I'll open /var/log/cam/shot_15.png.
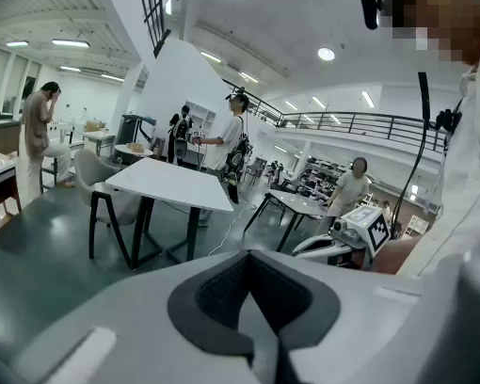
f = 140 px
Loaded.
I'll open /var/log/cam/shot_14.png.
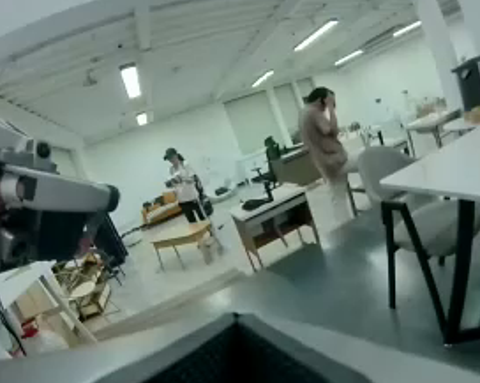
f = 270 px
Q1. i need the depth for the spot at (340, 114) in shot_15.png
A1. approximately 3.91 m

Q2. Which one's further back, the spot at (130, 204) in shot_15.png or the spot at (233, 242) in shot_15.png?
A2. the spot at (233, 242) in shot_15.png

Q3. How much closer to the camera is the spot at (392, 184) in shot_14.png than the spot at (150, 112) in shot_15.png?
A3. 2.53 m

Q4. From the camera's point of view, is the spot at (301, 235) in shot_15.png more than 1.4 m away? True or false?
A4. true

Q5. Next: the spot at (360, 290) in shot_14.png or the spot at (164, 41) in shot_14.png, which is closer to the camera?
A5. the spot at (360, 290) in shot_14.png

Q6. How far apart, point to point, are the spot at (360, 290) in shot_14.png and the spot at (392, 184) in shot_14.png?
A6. approximately 0.96 m

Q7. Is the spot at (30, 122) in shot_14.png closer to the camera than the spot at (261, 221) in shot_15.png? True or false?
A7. false

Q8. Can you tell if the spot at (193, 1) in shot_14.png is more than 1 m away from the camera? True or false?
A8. true

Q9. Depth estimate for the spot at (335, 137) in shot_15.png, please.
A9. approximately 3.85 m

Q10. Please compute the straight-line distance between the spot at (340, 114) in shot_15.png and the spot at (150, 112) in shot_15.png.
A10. approximately 6.17 m

